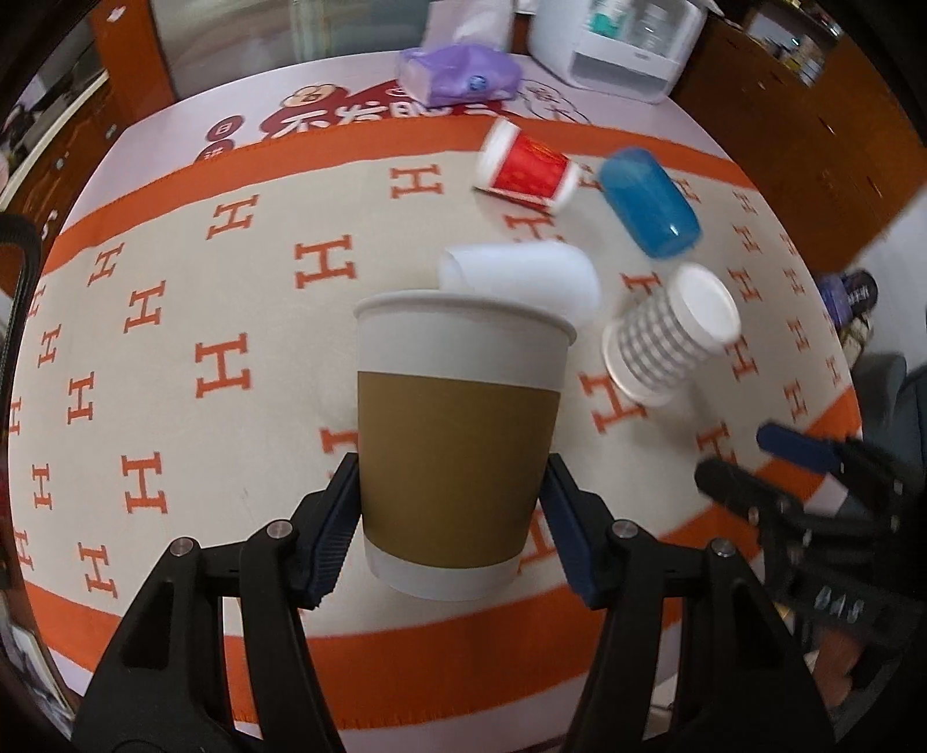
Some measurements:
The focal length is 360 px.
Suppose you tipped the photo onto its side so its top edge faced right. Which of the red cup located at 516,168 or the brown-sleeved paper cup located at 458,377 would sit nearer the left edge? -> The brown-sleeved paper cup.
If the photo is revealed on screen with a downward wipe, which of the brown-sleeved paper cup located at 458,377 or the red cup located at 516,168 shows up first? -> The red cup.
